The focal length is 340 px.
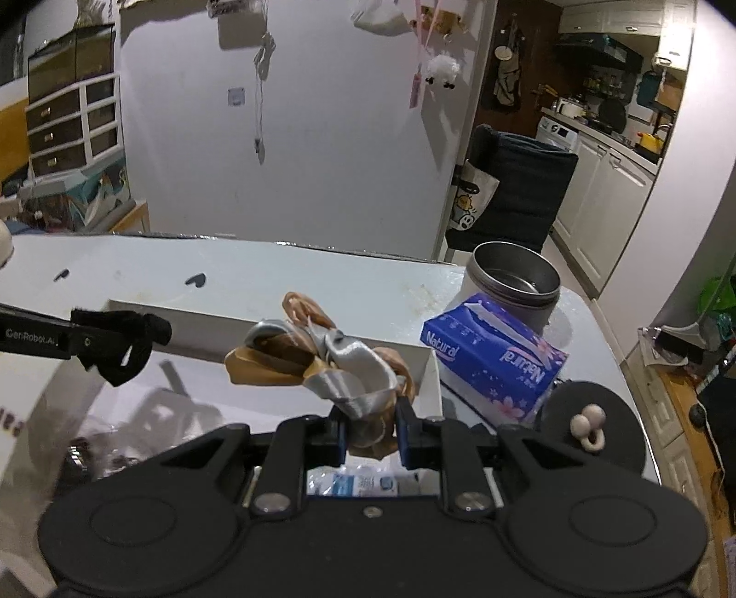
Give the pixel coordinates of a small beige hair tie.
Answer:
(589, 425)

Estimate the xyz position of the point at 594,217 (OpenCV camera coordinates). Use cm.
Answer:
(134.8, -63.0, 173.3)

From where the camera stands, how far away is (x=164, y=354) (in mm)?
294

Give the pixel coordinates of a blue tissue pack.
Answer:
(497, 359)

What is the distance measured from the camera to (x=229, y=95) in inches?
31.68

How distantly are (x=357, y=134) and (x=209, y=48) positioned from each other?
1.830 feet

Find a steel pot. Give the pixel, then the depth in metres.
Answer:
(515, 276), 0.406 metres

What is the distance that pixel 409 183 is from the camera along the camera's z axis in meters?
0.995

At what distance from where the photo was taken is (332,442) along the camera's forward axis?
0.305 feet

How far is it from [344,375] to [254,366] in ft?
0.136

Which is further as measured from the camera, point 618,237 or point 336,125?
point 618,237

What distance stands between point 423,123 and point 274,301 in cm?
77.3

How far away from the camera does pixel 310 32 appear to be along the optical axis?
680 mm

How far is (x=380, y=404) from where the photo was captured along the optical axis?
0.115 m

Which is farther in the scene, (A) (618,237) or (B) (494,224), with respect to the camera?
(A) (618,237)

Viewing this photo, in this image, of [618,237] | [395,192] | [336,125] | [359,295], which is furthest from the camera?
[618,237]

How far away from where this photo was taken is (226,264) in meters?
0.410

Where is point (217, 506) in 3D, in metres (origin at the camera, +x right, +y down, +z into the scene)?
(-0.028, 0.034, 0.050)

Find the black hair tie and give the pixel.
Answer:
(124,345)

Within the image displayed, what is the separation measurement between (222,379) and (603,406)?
0.317 m

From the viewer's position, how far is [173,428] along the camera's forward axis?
0.790ft
